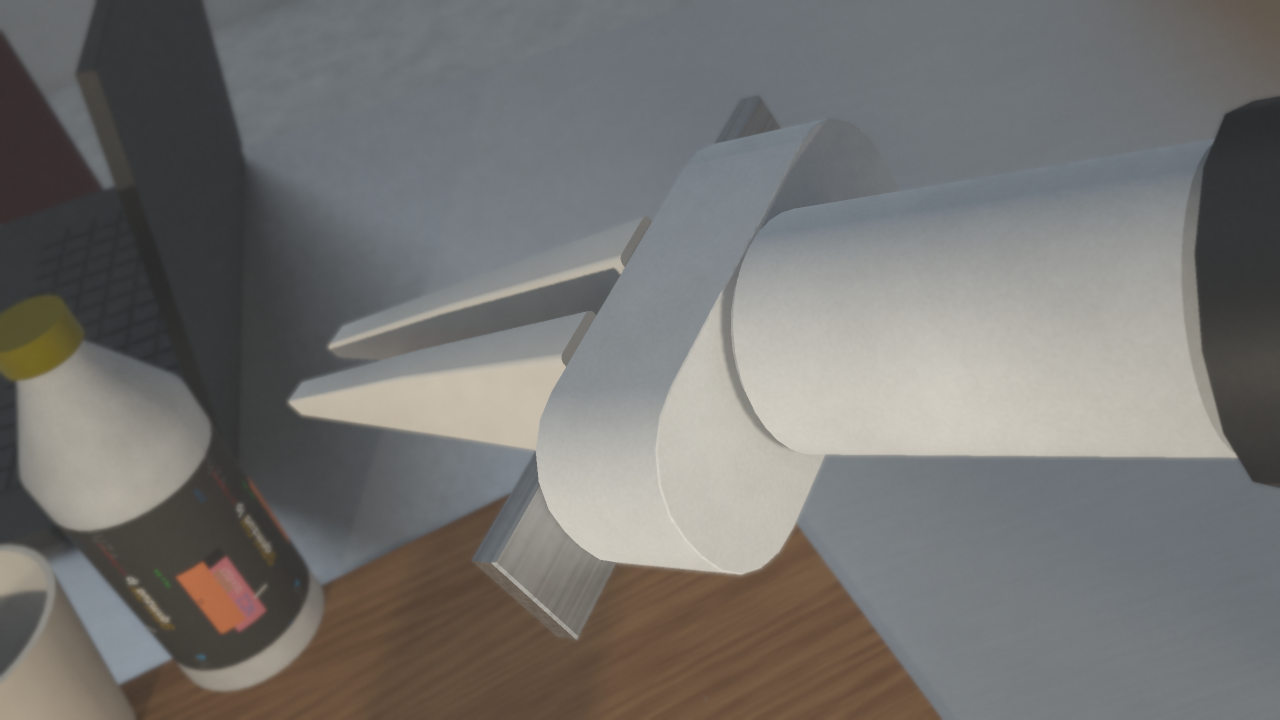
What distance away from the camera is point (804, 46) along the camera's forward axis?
0.796 m

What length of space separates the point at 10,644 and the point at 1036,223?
487mm

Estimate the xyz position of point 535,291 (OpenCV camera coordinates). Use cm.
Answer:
(-2.1, -1.4, 24.8)

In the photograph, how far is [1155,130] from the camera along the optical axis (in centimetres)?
64.0

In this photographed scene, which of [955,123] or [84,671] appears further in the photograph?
[955,123]

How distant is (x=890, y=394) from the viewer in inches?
6.91

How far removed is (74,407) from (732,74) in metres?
0.491

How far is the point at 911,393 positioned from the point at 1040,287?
25mm

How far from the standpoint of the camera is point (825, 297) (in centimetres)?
18.0

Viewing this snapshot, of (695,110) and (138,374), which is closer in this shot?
(138,374)

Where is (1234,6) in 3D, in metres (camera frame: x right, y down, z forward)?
(0.344, -0.204, 0.707)

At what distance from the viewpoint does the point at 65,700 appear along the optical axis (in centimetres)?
45.9

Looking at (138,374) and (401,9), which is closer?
(138,374)

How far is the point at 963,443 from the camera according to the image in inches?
6.94

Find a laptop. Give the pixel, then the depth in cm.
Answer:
(170,216), 56.8 cm

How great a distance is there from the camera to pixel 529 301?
253 millimetres

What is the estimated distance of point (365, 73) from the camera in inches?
106.31

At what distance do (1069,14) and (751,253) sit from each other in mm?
633
